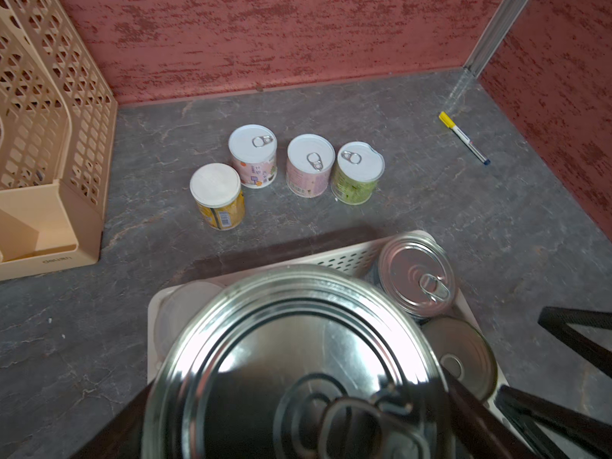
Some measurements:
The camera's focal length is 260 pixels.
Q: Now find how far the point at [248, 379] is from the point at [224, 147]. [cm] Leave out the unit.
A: 45.9
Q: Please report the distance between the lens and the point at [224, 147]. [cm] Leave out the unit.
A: 47.4
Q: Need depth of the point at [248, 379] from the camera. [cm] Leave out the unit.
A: 7.6
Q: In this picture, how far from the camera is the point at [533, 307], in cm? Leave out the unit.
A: 39.5
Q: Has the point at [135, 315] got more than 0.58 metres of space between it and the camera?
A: no
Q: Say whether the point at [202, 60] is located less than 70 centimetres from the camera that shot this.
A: yes
